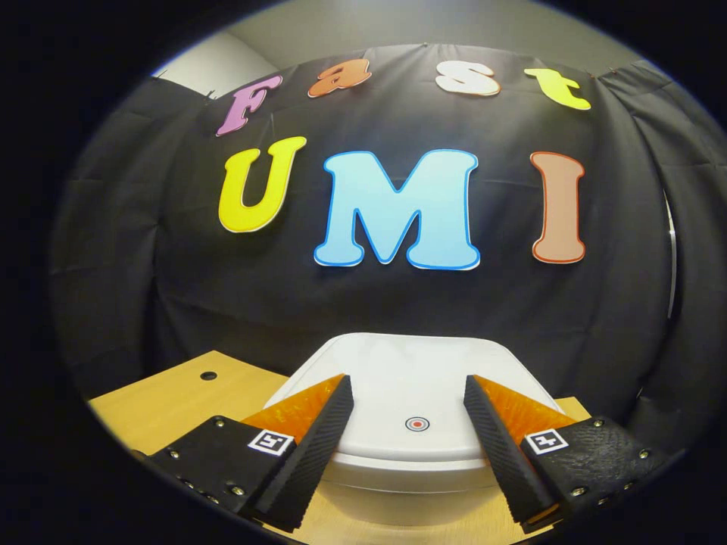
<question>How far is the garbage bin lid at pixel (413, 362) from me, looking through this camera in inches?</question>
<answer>8.2 inches.</answer>
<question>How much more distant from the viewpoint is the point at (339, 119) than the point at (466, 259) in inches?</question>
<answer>3.5 inches.</answer>
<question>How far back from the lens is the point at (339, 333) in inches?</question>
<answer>21.3 inches.</answer>
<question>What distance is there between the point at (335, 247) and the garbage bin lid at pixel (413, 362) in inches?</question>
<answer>14.0 inches.</answer>
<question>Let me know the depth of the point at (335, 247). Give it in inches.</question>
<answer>20.1 inches.</answer>
